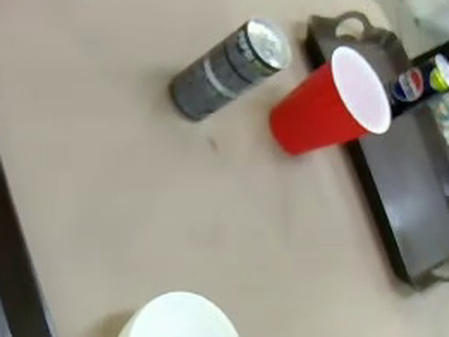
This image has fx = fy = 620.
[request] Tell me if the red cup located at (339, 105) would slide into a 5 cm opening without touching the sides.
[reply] No
